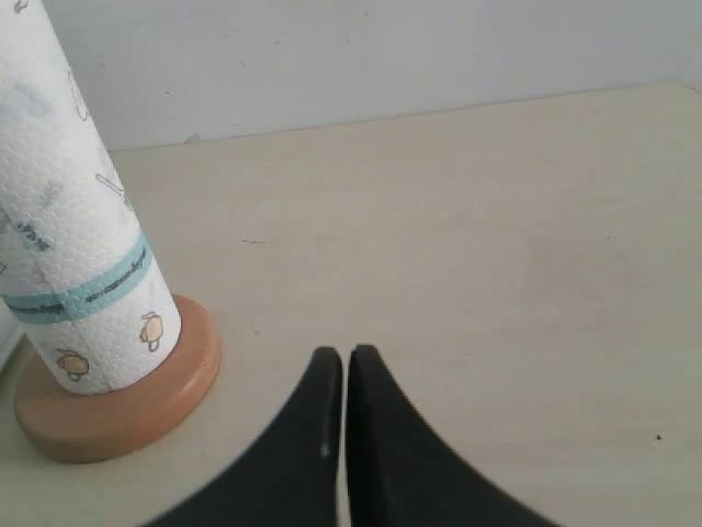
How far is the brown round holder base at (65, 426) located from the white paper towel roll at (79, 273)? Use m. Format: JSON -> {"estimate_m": 0.099}
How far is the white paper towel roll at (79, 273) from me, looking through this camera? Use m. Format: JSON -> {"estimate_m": 0.293}
